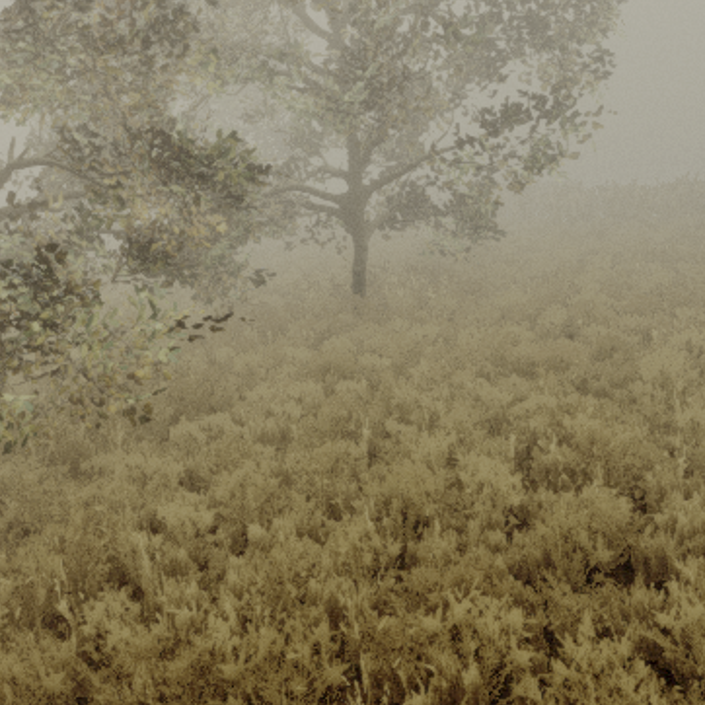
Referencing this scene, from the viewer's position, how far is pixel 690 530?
5478 mm

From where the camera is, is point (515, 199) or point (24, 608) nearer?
point (24, 608)

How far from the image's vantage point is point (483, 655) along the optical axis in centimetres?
413

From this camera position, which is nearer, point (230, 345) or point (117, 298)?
point (230, 345)

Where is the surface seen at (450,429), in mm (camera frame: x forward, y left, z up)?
(7102, -1021, -778)

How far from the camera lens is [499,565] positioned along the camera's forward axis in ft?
16.7

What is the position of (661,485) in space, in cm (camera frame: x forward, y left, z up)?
(604, -267, -111)

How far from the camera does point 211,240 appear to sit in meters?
11.4

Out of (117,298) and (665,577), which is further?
(117,298)

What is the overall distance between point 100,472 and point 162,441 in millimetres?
1143

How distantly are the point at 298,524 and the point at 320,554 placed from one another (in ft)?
1.49

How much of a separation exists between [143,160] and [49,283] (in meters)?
1.96

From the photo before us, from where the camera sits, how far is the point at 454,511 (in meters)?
6.25

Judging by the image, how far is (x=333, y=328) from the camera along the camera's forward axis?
39.8 feet

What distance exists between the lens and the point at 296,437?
23.9 ft

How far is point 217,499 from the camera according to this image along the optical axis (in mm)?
6231

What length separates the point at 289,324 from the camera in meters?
12.1

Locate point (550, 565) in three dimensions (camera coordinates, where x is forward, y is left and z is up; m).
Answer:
(5.37, -1.50, -1.61)

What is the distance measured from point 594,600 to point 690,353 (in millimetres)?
6478

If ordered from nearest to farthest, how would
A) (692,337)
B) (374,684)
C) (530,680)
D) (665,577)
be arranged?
1. (530,680)
2. (374,684)
3. (665,577)
4. (692,337)

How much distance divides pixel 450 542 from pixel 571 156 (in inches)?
344

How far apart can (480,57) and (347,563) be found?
10.1m

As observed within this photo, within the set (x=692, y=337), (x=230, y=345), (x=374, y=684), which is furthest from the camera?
(x=230, y=345)
